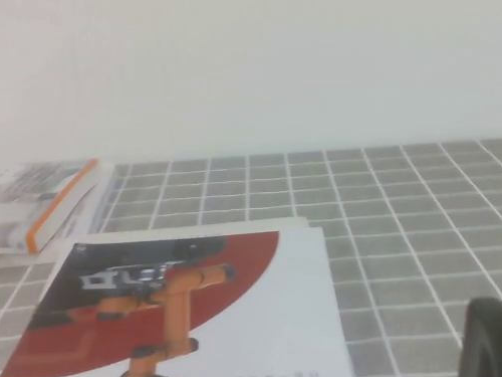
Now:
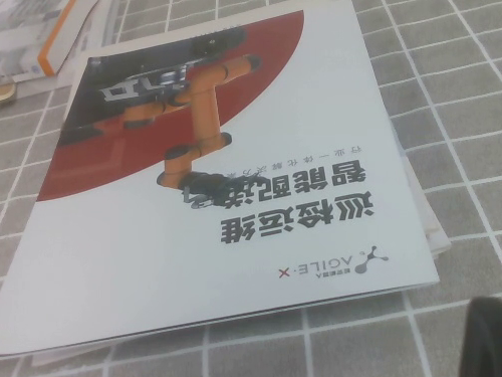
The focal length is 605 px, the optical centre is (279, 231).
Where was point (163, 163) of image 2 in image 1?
[128, 361]
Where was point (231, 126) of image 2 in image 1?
[199, 332]
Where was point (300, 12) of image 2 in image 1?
[276, 233]
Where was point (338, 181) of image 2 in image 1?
out of view
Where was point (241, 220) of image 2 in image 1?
out of view
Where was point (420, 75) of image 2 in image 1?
[376, 306]
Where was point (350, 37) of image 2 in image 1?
[318, 264]
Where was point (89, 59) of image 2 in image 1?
[75, 245]
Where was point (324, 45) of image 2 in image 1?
[294, 267]
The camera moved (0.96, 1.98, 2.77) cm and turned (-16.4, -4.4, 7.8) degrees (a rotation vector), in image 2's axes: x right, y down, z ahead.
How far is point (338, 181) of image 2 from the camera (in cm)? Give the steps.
In image 1: out of view, so can't triangulate
Estimated depth ≈ 30.6 cm
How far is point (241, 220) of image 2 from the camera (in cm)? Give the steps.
In image 1: out of view, so can't triangulate
Estimated depth ≈ 30.2 cm
